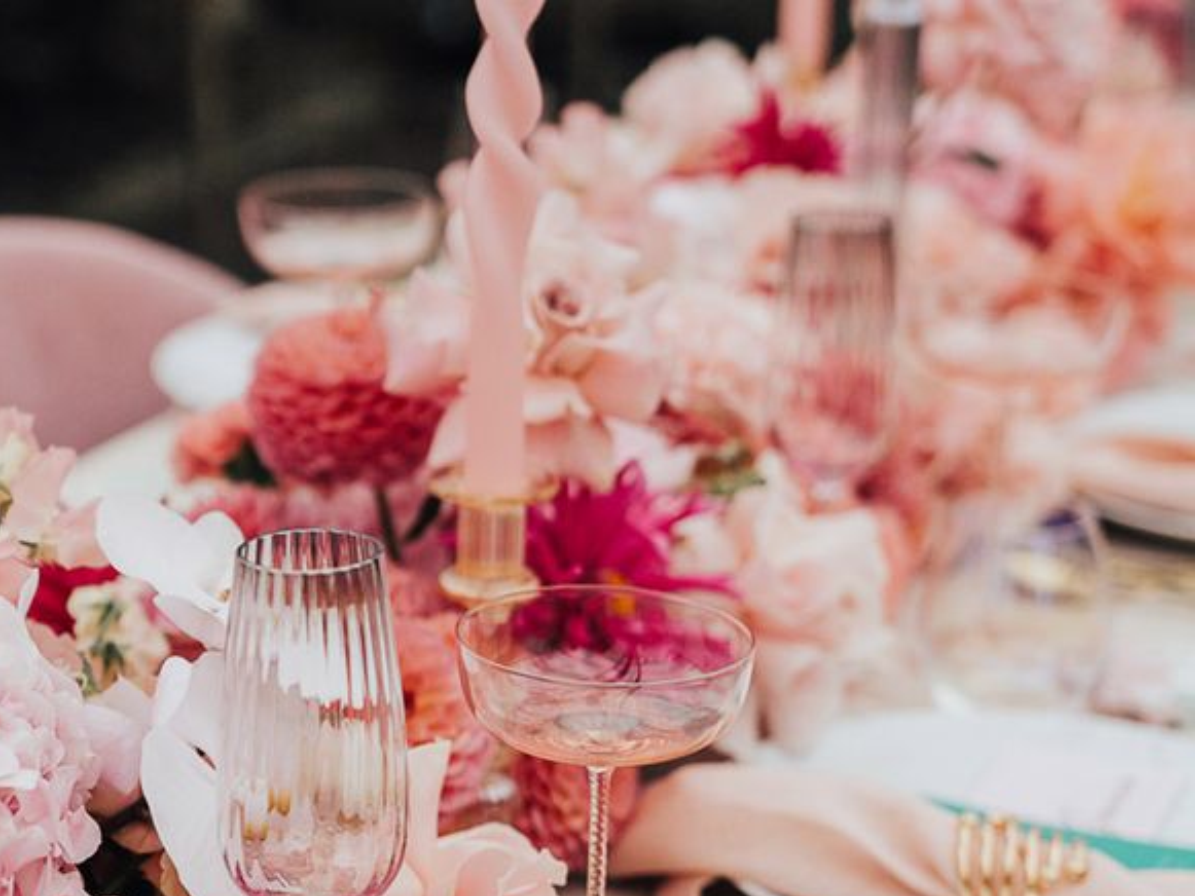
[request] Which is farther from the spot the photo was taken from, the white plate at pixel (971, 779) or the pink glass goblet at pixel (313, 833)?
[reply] the white plate
